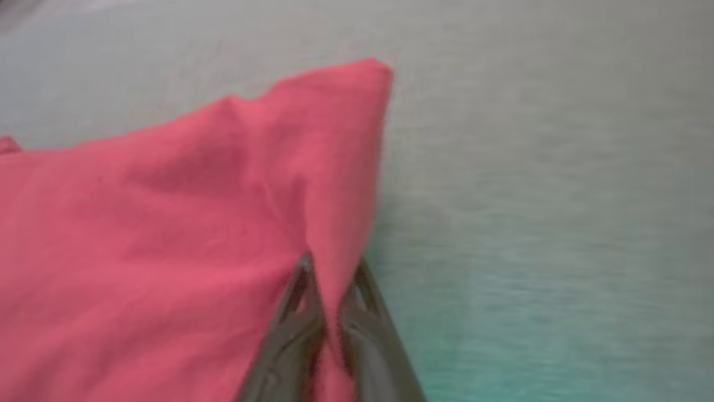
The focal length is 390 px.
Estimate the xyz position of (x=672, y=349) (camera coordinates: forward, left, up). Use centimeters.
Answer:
(9.8, -8.0, -3.8)

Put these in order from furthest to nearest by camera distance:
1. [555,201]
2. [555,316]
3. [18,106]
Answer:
[18,106]
[555,201]
[555,316]

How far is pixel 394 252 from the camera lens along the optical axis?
12.4 cm

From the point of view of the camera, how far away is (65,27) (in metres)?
0.313

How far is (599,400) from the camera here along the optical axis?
0.309 ft

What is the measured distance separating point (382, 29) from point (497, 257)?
13.7 centimetres

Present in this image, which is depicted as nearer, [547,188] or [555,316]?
[555,316]

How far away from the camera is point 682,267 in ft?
0.360

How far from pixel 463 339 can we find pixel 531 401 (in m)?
0.022

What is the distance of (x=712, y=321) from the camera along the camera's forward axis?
101 mm

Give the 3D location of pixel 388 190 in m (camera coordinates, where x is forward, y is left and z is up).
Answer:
(0.139, -0.011, 0.004)

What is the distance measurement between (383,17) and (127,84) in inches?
5.90

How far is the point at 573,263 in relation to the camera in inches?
4.50

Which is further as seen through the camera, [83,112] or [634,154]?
[83,112]

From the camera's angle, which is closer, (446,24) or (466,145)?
(466,145)

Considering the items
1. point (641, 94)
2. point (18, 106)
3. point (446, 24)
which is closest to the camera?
point (641, 94)

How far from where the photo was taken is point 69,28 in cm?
30.8

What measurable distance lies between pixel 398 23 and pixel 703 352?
180 millimetres

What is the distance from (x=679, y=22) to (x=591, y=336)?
0.495ft

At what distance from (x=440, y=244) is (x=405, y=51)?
104 millimetres

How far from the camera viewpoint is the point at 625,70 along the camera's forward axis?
158mm

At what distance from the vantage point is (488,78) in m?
0.166

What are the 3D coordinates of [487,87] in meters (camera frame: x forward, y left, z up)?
(0.163, -0.052, 0.046)
